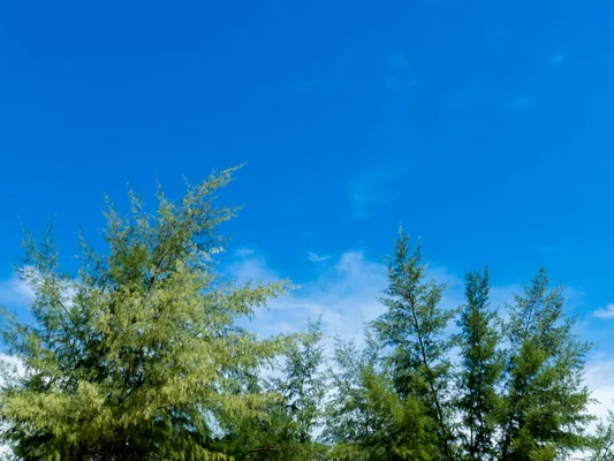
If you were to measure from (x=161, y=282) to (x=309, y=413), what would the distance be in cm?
881

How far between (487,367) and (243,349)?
818 cm

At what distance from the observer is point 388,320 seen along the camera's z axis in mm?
17399

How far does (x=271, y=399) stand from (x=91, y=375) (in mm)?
3573

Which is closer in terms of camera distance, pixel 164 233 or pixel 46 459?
pixel 46 459

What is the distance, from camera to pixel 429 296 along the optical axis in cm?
1720

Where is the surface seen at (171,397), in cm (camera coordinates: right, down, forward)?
(-242, 297, 984)

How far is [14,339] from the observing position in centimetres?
1133

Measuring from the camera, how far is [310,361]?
19.7 m

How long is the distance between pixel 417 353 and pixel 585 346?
612 cm

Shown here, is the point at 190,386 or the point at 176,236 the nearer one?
the point at 190,386

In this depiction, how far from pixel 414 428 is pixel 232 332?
5.46m

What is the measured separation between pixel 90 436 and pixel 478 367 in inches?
425

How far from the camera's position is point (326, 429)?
18816 mm

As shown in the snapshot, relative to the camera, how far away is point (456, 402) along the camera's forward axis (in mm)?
15735

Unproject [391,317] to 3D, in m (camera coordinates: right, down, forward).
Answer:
(2.68, 2.77, 17.41)

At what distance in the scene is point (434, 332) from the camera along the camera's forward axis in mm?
16838

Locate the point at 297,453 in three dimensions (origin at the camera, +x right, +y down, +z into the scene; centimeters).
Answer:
(-21, 524, 1289)

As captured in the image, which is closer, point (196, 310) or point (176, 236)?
point (196, 310)

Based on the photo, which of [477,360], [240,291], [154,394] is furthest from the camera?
[477,360]

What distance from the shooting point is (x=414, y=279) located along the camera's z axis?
1752cm

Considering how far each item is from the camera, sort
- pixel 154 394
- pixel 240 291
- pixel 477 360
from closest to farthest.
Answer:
pixel 154 394 < pixel 240 291 < pixel 477 360

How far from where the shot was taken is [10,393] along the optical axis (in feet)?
34.1
